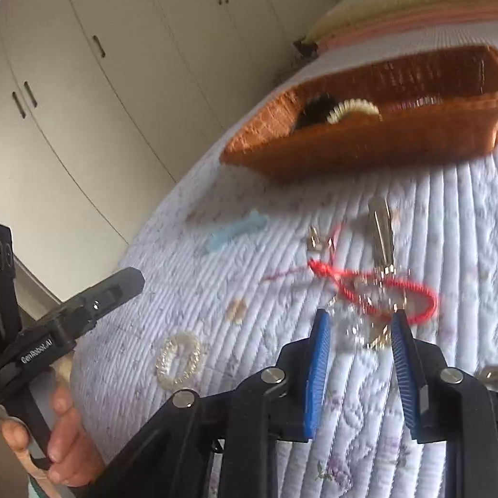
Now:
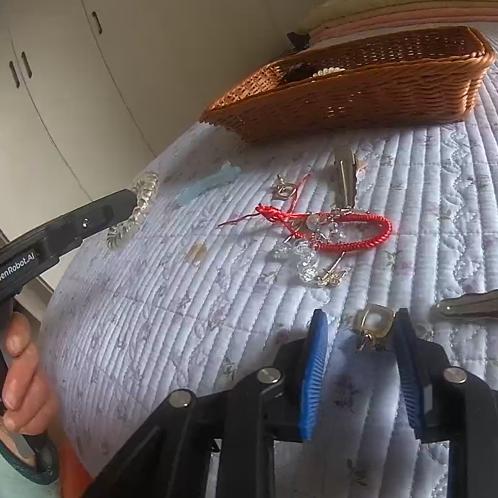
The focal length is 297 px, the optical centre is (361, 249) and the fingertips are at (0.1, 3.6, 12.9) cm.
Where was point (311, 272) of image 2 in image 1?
[360, 339]
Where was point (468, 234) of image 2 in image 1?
out of view
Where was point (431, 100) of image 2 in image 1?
[459, 138]
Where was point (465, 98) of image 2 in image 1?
[494, 135]
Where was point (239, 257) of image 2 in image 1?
[283, 317]
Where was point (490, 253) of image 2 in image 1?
out of view
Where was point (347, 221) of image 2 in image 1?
[394, 286]
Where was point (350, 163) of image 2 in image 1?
[385, 215]
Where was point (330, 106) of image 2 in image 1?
[357, 147]
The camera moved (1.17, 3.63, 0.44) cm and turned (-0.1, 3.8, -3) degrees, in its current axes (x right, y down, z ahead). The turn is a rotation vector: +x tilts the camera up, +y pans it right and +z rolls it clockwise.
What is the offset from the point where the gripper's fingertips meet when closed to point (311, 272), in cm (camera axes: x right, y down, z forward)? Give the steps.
In image 1: (360, 339)
Lens distortion: small
Without the rotation = (360, 339) rotated by (0.1, -3.8, 3) degrees = (336, 338)
Shift in y = 338 - 272 = 66 px
Pixels from centre = 338 - 249 = 89 px
Depth = (focal length * move down - pixels from centre * move ahead) / shift = (297 * 3.63 - 89 * 0.44) / 66 = (1078.11 - 39.16) / 66 = 1038.95 / 66 = 15.7 cm
Right of the camera = (x - centre x) * depth / focal length = (311 - 361) * 15.7 / 297 = -2.6 cm
Down from the camera = (y - centre y) * depth / focal length = (272 - 249) * 15.7 / 297 = 1.2 cm
From the fingertips = (right, down, depth) - fingertips = (-2.6, 1.2, 15.7) - (0.1, 3.6, 12.9) = (-2.7, -2.4, 2.8) cm
Would the fingertips close on that exact spot? no
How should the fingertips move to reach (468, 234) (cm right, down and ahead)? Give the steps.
In image 1: out of view, so can't triangulate
Estimated depth: about 14.4 cm
Right of the camera: about 5.4 cm
Down from the camera: about -0.7 cm
From the fingertips = (right, down, depth) - fingertips = (5.4, -0.7, 14.4) - (0.1, 3.6, 12.9) = (5.3, -4.3, 1.5) cm
Would the fingertips close on that exact spot? no
